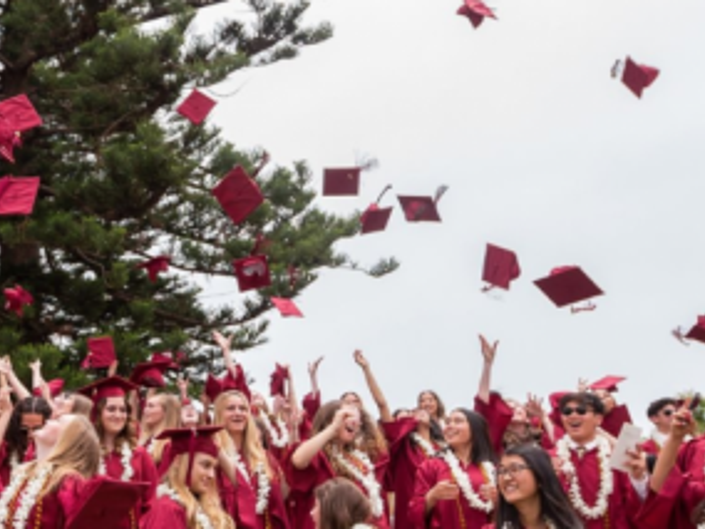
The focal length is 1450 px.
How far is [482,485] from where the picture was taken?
7.37m

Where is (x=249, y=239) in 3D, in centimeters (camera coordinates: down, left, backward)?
(-29, 121, -1711)

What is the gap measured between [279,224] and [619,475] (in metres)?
10.4

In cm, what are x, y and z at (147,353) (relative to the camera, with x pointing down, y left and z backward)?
(98, 223, -1585)

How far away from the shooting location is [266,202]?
685 inches

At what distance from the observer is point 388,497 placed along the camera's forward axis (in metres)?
8.82

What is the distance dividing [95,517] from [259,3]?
13.6 meters

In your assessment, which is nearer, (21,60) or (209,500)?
(209,500)

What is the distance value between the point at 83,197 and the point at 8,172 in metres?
1.50

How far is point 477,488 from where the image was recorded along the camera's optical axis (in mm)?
7381

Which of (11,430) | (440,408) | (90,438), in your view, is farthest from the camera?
(440,408)

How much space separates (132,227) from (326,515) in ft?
37.8

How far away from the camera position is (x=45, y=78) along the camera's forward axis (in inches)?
624

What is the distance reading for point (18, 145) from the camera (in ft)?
54.0

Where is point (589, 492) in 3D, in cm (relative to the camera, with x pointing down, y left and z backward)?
(113, -115, -757)

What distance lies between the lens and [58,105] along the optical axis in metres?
16.4

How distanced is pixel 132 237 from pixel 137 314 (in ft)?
4.16

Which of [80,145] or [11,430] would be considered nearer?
[11,430]

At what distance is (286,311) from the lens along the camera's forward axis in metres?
16.4

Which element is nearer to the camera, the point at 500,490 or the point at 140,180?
the point at 500,490

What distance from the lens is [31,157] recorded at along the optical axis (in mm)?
16579

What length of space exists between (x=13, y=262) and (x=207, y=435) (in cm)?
1088

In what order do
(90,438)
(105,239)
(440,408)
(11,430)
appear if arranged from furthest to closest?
(105,239) → (440,408) → (11,430) → (90,438)
